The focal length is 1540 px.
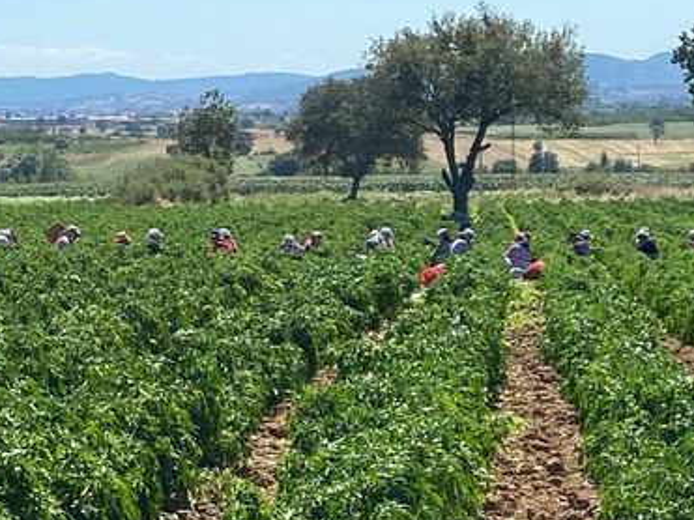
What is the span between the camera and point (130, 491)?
1036 centimetres

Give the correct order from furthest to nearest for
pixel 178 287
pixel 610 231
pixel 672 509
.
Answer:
pixel 610 231
pixel 178 287
pixel 672 509

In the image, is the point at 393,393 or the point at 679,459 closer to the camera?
the point at 679,459

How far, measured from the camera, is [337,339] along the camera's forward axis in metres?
18.9

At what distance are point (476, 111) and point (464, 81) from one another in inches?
51.5

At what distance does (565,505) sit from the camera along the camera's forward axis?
472 inches

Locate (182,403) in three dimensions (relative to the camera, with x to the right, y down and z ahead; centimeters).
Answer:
(-133, 115, 1234)

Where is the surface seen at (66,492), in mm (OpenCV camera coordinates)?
(-1818, 1510, 9892)

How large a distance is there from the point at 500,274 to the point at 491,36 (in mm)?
32318

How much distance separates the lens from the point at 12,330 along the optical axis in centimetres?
1586

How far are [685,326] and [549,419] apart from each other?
5543 millimetres

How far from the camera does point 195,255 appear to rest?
89.4ft

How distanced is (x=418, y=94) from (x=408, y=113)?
0.89 m

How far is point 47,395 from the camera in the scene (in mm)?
13099

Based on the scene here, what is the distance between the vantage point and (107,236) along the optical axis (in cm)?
3560

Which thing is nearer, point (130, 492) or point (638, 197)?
point (130, 492)

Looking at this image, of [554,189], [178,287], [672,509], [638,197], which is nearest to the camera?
[672,509]

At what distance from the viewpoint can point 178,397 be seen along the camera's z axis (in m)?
12.3

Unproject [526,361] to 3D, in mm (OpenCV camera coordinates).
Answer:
(2145, 1220, 18513)

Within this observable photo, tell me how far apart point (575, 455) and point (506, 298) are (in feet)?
26.2

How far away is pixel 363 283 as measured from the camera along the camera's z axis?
2220 centimetres

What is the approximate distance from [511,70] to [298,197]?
24.9m

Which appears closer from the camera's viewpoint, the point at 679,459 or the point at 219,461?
the point at 679,459
